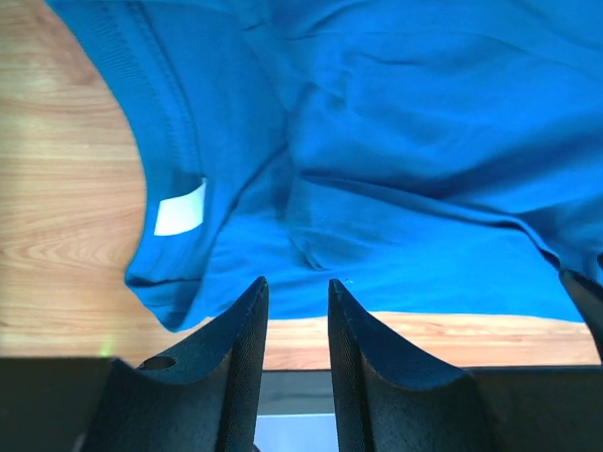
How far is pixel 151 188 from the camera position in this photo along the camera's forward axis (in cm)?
16.9

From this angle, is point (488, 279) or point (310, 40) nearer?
point (310, 40)

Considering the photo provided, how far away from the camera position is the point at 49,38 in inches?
4.82

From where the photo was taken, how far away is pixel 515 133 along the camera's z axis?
15.2 centimetres

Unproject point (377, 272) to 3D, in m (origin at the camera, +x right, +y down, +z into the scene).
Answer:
(0.042, 0.025, 0.215)

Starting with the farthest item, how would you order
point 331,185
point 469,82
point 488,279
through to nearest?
point 488,279
point 331,185
point 469,82

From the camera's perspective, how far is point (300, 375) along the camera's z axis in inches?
14.04

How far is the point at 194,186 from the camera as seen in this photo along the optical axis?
0.17 metres

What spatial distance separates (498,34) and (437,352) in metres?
0.28

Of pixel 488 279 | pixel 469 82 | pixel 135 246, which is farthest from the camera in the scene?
pixel 488 279

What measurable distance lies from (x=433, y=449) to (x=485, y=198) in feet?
0.44

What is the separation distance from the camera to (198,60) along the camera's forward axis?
126mm

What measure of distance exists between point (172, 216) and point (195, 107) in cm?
4.7

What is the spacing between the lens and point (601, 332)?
164mm

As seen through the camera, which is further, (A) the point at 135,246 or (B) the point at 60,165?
(A) the point at 135,246

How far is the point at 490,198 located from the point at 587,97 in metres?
0.05

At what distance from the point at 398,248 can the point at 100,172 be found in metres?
0.13

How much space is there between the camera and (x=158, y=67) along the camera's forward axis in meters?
0.12

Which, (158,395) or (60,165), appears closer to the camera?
(158,395)

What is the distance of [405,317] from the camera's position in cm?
28.1

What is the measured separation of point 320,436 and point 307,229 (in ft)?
1.47

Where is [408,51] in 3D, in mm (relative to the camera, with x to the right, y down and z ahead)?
(31, -51, 116)

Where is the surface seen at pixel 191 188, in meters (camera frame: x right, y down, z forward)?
(-0.046, -0.016, 0.167)
